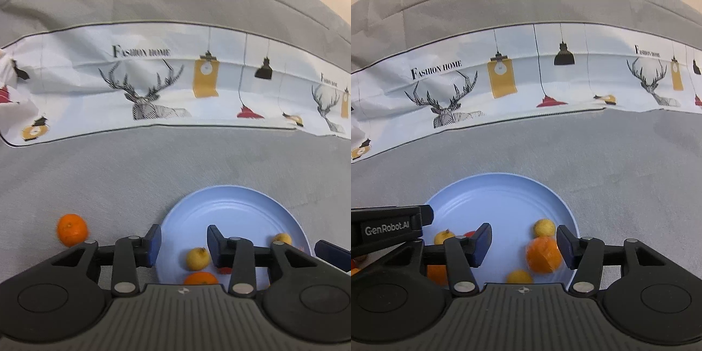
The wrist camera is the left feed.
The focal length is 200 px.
Tell me how far into the scene pixel (24, 157) sits, measured from the camera.
27.3cm
Compare pixel (281, 161) with the grey cloth seen at (136, 172): which one is closer to the camera?
the grey cloth seen at (136, 172)
Is the gap between the camera and pixel (278, 253) smaller than 12cm? Answer yes or no.
yes
which is deeper pixel (57, 185) or pixel (300, 164)
pixel (300, 164)
From the camera, how far is pixel (314, 289)?
4.8cm
